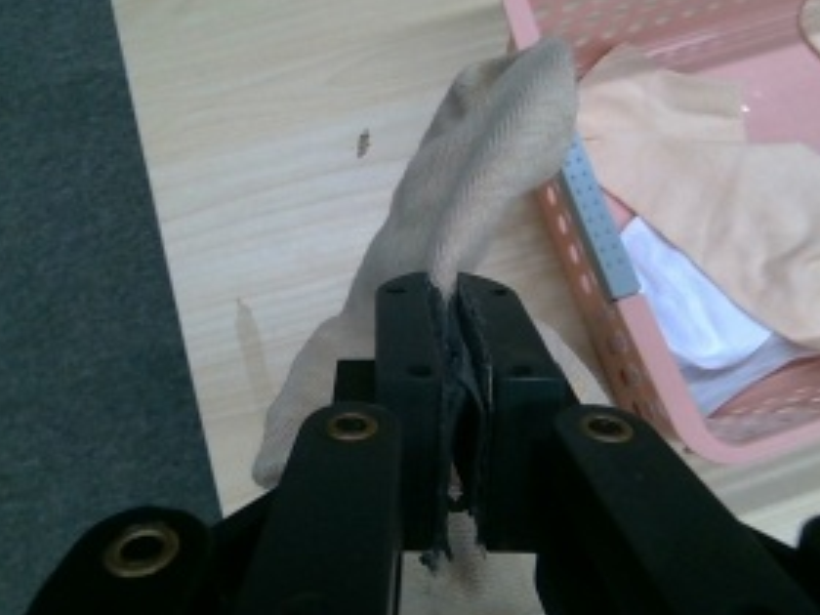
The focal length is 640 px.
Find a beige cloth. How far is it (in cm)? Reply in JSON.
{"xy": [806, 247], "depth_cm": 29.2}
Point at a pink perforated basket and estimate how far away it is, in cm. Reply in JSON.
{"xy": [698, 1], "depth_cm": 31.8}
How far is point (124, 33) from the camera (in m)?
0.347
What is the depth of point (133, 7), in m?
0.350
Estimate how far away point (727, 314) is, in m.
0.298
